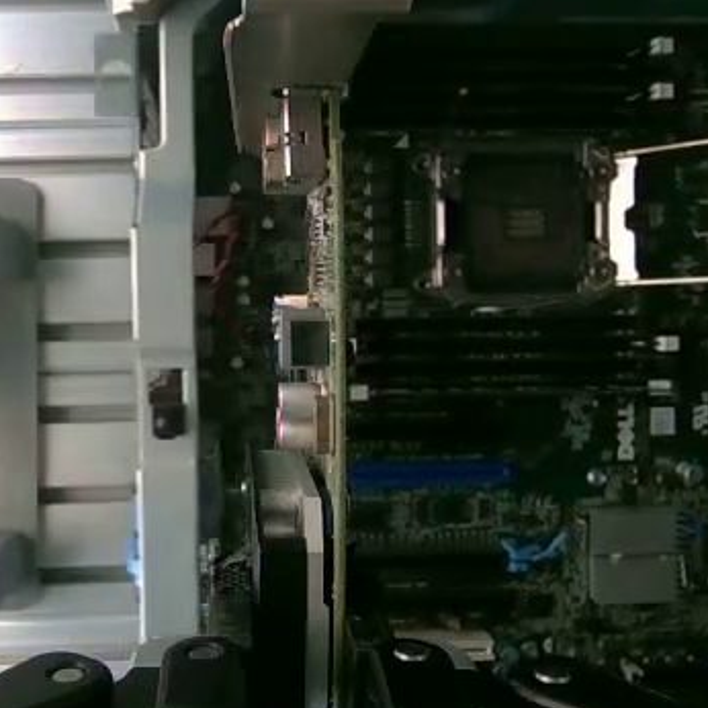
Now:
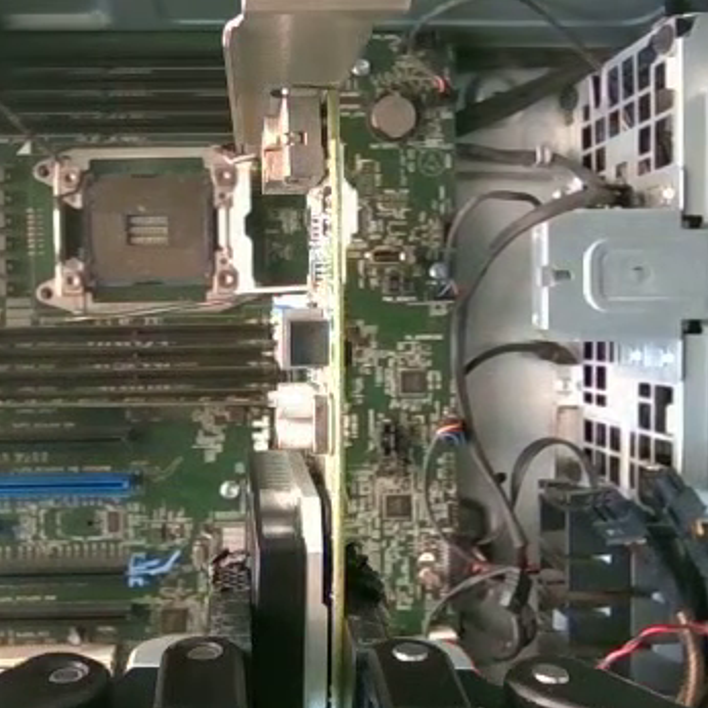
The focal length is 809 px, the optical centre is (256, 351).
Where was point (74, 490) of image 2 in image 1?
[446, 477]
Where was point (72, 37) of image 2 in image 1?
[450, 33]
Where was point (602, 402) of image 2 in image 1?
out of view
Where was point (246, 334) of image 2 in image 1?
[614, 325]
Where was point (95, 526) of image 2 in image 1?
[466, 513]
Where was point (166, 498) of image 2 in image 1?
[534, 485]
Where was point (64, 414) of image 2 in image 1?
[437, 403]
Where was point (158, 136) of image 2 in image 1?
[532, 130]
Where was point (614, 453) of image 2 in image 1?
out of view
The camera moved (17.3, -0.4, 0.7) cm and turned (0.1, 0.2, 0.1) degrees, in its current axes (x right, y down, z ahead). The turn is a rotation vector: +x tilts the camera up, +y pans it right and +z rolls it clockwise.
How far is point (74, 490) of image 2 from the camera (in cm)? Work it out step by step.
Match in image 1: (446, 477)
Lens distortion: small
With the camera's turn undone = (446, 477) rotated by (-0.1, -0.2, -0.1) degrees = (443, 478)
Shift in x = 443 - 74 = 369 px
Pixels from centre = 443 - 256 = 187 px
Depth = (focal length * move right - pixels from centre * move ahead) / shift = (809 * 17.3 - 187 * 0.7) / 369 = (13995.7 - 130.9) / 369 = 13864.8 / 369 = 37.6 cm
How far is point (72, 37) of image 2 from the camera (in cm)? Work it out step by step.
Match in image 1: (450, 33)
Lens distortion: small
With the camera's turn undone = (450, 33) rotated by (-0.1, -0.2, -0.1) degrees = (446, 35)
Shift in x = 446 - 72 = 374 px
Pixels from centre = 446 - 256 = 190 px
Depth = (focal length * move right - pixels from centre * move ahead) / shift = (809 * 17.3 - 190 * 0.7) / 374 = (13995.7 - 133) / 374 = 13862.7 / 374 = 37.1 cm
